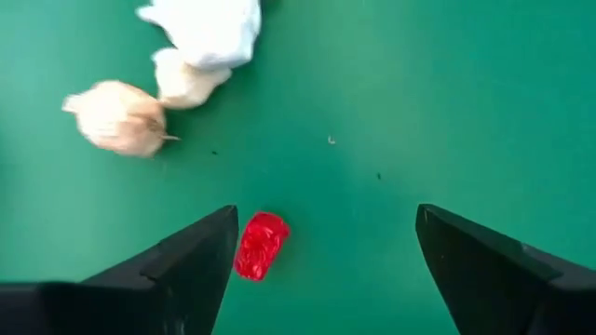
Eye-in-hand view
required jaw opening for the pale garlic bulb at (121, 119)	3.9 cm
lens-to-small red pepper distance	16.0 cm
sensor-to-pale garlic bulb at (121, 119) distance	15.6 cm
